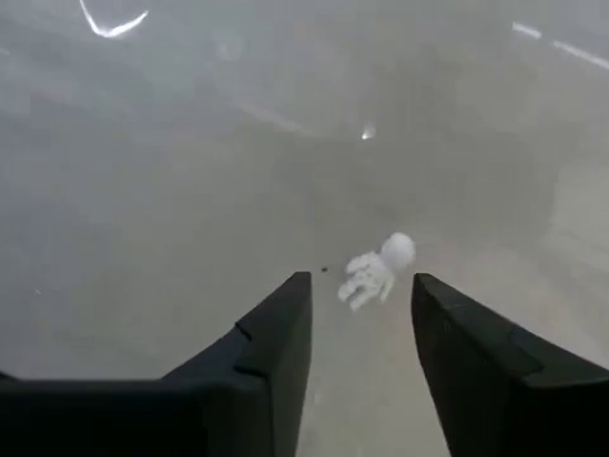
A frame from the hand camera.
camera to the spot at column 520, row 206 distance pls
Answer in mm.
141 mm
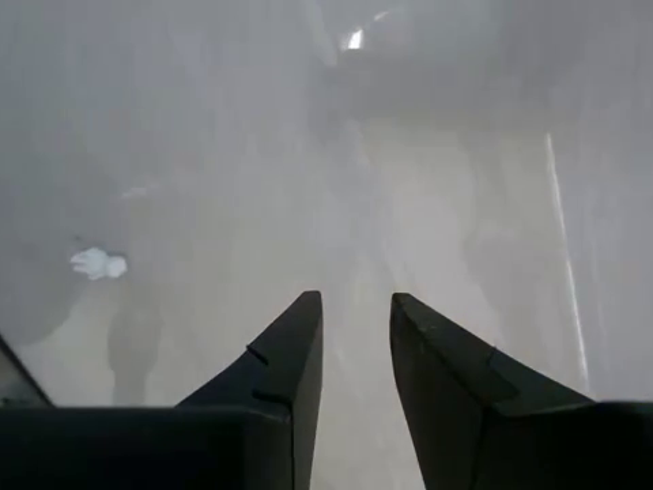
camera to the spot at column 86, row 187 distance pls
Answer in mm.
255 mm
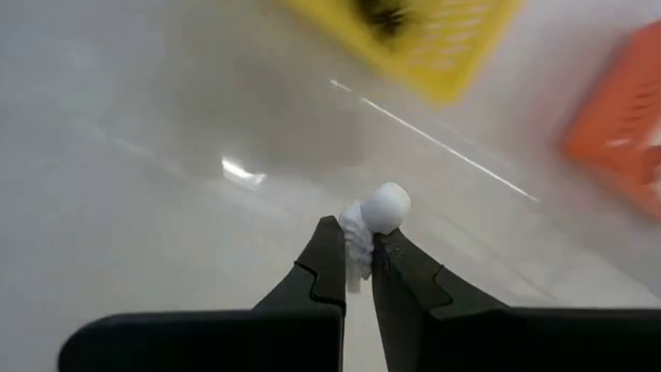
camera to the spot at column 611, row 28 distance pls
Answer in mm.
213 mm
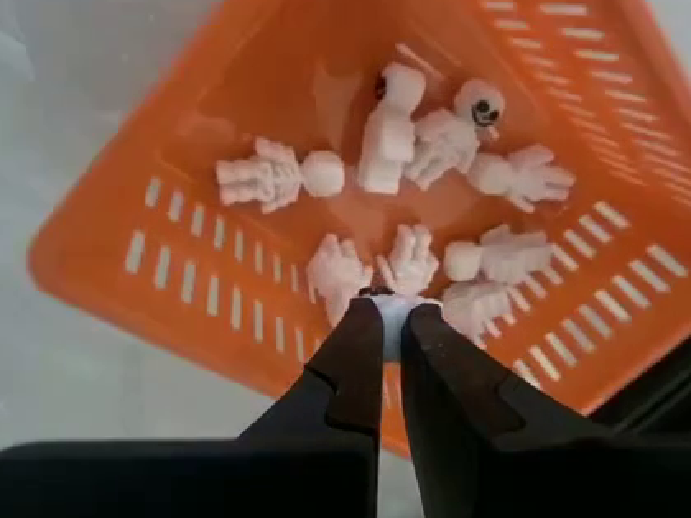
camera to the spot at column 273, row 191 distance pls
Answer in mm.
149 mm
